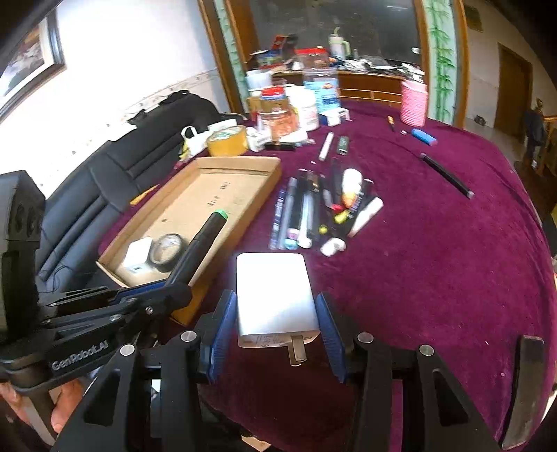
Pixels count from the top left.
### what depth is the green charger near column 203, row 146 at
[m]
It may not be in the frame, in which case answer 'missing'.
missing

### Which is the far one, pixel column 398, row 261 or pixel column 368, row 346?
pixel column 398, row 261

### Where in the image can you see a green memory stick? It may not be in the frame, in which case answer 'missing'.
missing

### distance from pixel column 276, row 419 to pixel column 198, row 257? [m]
around 0.162 metres

